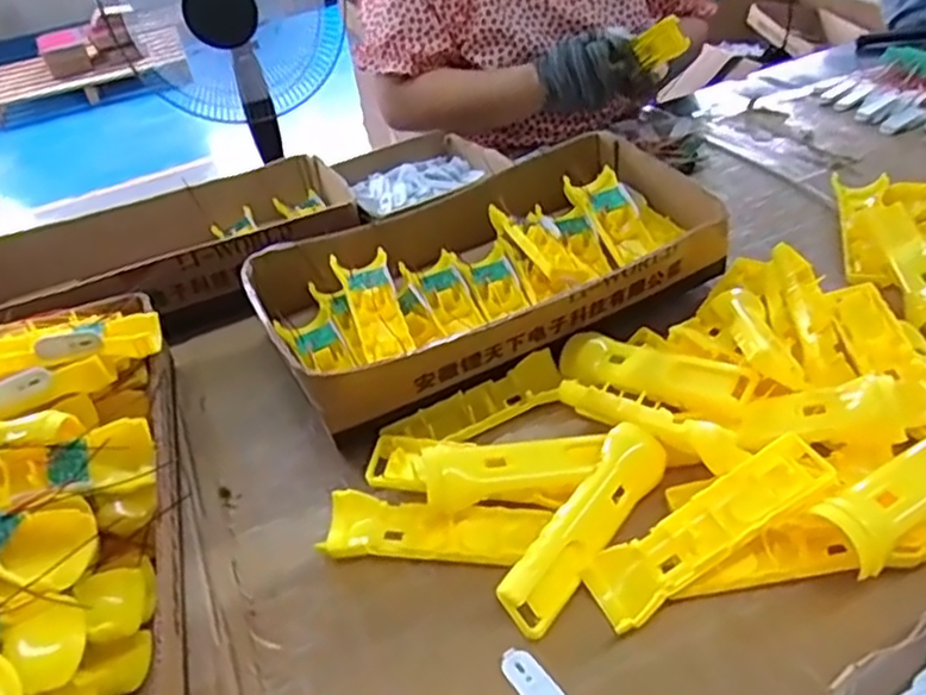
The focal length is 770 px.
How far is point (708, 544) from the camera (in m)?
0.470
